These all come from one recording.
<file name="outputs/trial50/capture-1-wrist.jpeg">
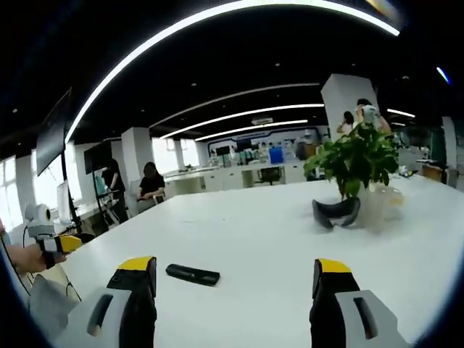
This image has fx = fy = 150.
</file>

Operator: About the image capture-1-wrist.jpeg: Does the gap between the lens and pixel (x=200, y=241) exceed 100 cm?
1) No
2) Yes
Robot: 1
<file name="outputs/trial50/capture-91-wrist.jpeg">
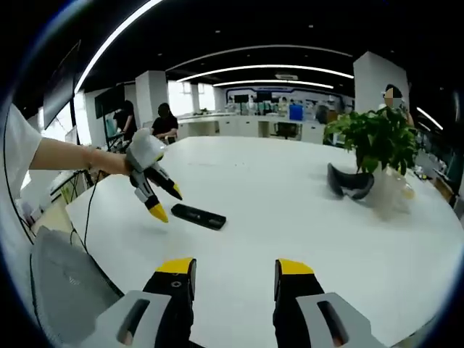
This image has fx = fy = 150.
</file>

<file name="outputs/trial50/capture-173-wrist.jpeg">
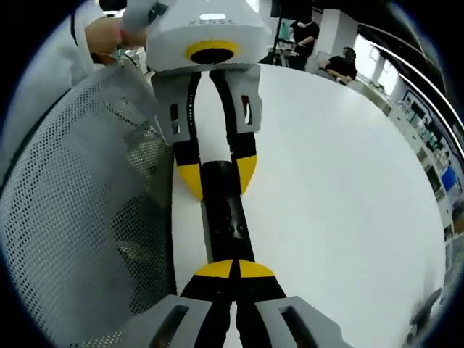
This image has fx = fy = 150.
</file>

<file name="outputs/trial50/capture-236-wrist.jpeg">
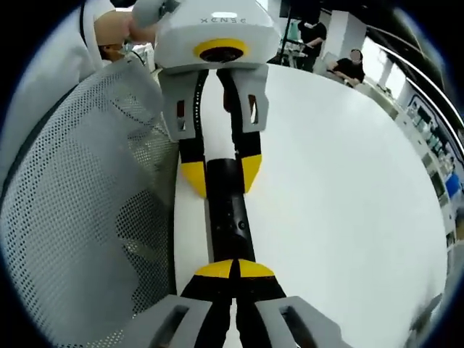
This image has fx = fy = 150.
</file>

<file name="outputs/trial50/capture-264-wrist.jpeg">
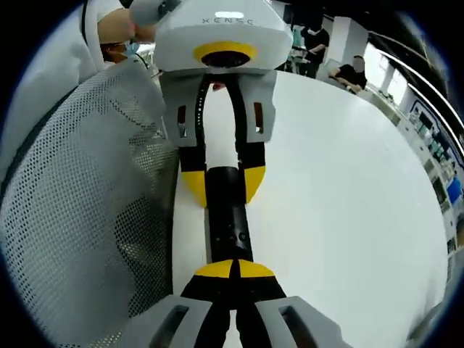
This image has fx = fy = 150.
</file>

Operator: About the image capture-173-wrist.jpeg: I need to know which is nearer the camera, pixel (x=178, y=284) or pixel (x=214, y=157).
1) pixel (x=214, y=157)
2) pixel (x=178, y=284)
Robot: 2
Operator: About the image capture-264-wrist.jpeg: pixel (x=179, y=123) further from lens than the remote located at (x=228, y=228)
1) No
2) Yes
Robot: 1
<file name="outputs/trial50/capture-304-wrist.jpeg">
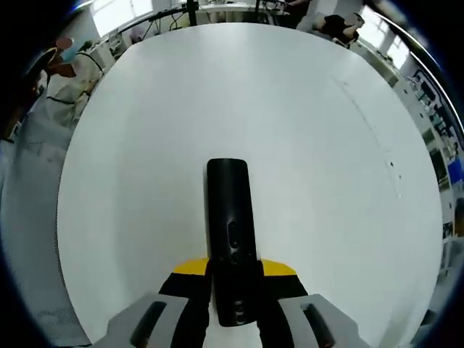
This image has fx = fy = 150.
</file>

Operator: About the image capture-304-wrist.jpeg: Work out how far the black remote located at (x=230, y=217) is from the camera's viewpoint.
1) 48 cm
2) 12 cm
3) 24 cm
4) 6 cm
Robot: 2
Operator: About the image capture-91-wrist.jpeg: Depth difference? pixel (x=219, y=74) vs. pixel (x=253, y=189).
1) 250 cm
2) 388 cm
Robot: 2
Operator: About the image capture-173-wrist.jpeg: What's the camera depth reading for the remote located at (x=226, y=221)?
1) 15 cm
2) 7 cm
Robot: 1
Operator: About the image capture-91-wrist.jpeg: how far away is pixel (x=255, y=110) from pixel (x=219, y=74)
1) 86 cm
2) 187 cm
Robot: 2
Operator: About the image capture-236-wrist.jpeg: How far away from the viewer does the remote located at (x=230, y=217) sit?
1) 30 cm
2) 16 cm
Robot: 2
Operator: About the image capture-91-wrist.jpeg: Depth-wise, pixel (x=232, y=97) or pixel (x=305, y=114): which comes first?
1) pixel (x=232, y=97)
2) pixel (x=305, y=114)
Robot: 2
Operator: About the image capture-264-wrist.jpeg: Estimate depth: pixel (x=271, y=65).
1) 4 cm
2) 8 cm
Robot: 2
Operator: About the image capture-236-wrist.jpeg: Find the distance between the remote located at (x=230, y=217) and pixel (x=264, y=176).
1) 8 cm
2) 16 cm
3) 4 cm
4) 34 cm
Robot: 1
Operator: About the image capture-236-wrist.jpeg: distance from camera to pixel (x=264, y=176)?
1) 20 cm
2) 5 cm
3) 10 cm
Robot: 1
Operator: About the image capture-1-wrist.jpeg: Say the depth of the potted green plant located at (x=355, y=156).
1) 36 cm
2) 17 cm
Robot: 1
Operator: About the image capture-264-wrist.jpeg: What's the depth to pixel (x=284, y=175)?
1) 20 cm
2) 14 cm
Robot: 1
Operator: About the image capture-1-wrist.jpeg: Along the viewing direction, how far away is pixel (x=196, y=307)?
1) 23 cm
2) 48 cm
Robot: 1
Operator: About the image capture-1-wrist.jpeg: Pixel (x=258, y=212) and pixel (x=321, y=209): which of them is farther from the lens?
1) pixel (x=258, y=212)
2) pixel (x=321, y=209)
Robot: 1
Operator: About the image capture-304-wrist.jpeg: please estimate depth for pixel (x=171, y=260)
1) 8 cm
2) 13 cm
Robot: 2
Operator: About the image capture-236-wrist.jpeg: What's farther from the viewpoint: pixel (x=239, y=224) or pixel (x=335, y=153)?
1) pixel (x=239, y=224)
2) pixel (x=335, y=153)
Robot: 2
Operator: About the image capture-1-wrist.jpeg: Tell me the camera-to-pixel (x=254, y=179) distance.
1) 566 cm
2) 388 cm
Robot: 2
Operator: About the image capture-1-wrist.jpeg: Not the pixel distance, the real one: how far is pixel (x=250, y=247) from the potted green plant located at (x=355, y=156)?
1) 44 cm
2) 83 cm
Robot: 1
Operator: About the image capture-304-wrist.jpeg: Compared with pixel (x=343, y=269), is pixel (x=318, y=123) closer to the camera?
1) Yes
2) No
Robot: 2
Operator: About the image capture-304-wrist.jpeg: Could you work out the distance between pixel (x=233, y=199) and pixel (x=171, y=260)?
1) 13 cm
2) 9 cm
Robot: 2
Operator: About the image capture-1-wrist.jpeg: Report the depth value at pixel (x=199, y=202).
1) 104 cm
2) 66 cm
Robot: 1
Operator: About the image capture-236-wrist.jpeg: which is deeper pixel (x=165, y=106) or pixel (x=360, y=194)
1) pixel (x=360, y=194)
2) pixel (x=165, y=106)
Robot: 1
